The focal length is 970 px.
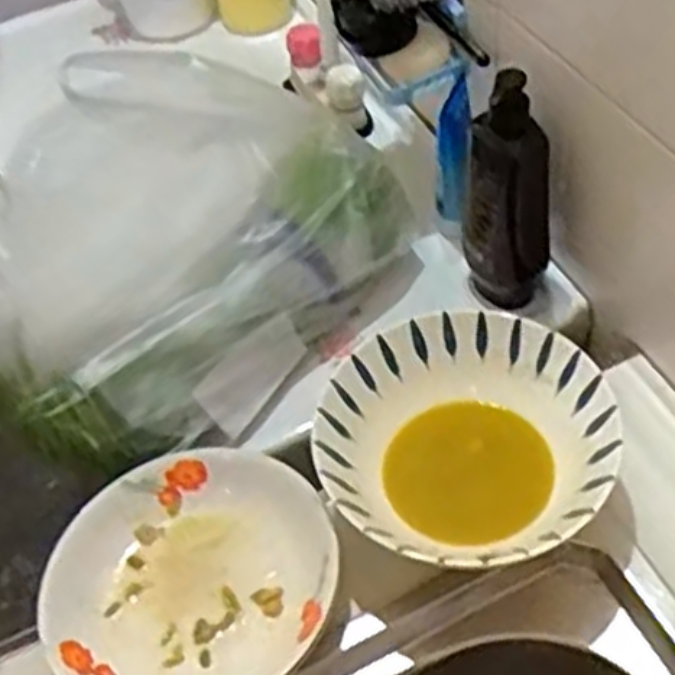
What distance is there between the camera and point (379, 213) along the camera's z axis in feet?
2.69

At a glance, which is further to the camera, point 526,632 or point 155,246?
point 155,246

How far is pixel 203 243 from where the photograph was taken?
80.2cm

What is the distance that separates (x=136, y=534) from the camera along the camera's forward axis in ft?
2.28

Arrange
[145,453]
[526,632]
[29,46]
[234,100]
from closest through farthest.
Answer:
[526,632] → [145,453] → [234,100] → [29,46]

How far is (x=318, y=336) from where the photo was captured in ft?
2.71

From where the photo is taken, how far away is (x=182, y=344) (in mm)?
747

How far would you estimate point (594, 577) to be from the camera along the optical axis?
650mm

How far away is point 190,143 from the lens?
76.8 centimetres

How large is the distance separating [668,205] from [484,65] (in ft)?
0.64

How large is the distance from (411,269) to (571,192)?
159mm

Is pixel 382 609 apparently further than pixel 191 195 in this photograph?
No

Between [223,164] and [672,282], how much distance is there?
1.280 feet

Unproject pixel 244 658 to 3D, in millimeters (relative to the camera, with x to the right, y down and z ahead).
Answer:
(-58, 202, 632)

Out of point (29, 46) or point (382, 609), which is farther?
point (29, 46)

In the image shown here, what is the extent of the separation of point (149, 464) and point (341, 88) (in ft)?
1.52

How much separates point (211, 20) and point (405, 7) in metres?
0.48

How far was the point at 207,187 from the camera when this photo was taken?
0.79m

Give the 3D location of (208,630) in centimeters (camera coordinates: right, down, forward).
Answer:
(-8.1, 18.7, 64.0)

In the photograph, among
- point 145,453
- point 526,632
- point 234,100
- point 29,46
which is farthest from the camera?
point 29,46

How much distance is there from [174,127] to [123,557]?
323 mm

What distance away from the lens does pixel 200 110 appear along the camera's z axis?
77.1 centimetres

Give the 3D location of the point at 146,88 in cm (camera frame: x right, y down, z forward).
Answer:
(-14.8, -19.4, 75.7)
